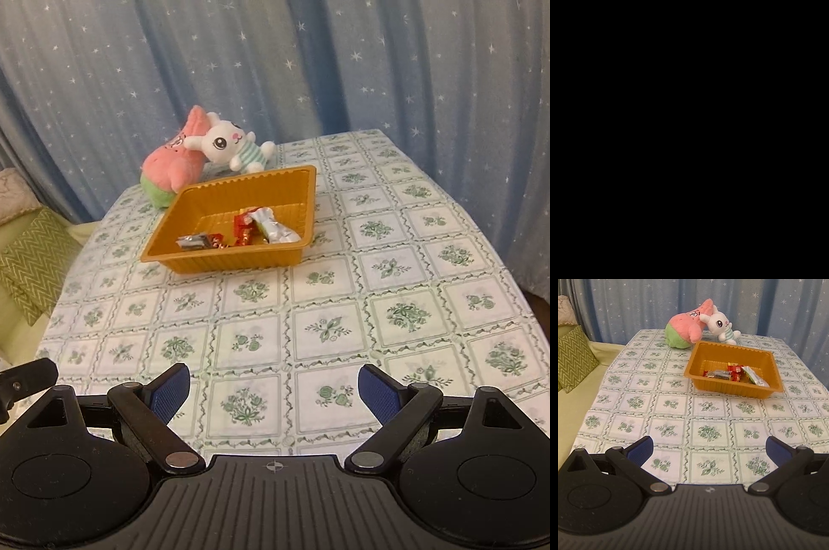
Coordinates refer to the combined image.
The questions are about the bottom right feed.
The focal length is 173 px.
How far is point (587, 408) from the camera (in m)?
0.807
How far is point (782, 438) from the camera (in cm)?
38.9
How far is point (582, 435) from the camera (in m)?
0.332
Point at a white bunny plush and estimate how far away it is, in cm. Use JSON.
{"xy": [721, 327], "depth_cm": 64.9}
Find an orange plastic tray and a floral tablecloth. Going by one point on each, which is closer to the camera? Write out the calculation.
Orange plastic tray: pixel (770, 358), depth ≈ 55.4 cm
Floral tablecloth: pixel (668, 406), depth ≈ 43.9 cm
Depths: 43.9 < 55.4
Answer: floral tablecloth
